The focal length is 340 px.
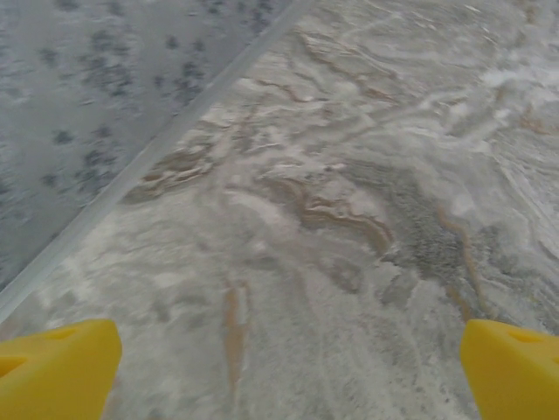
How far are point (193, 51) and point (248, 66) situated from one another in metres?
0.066

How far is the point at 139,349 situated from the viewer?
17.3 centimetres

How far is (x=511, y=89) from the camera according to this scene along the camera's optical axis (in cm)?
22.4

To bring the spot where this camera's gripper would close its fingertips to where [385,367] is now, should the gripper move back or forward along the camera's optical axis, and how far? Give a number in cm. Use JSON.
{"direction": "forward", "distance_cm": 6.1}

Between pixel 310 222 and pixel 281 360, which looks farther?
pixel 310 222

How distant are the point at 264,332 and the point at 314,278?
0.037 meters

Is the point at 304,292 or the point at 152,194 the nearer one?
the point at 304,292

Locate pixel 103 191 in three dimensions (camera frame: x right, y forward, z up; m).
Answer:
(-0.152, 0.287, 0.016)

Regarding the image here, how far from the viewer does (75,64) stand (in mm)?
225

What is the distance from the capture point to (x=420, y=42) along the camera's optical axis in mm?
259

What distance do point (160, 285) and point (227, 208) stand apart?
5.8cm

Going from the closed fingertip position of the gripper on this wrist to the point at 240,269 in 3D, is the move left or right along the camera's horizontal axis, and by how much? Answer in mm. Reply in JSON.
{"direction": "left", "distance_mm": 25}

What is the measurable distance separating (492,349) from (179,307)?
0.147 m

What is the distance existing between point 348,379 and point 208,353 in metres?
0.068

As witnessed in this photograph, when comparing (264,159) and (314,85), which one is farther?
(314,85)

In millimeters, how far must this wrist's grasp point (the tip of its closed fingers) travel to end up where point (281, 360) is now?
77

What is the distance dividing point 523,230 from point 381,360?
0.332 ft

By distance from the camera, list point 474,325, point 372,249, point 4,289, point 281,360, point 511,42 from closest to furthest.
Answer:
point 474,325 < point 281,360 < point 372,249 < point 4,289 < point 511,42

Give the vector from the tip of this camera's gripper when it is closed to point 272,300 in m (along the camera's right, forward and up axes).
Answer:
(-0.007, 0.083, -0.011)

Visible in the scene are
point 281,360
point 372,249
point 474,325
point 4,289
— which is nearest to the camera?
point 474,325

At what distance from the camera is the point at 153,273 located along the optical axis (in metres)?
0.193

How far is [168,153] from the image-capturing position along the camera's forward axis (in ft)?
0.774

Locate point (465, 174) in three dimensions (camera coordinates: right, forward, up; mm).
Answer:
(105, 197, 21)

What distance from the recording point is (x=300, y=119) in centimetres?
23.5

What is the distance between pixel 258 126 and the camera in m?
0.237

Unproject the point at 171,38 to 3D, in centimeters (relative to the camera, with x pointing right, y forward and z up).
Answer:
(-9.2, 27.8, 14.0)

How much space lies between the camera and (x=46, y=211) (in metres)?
0.253
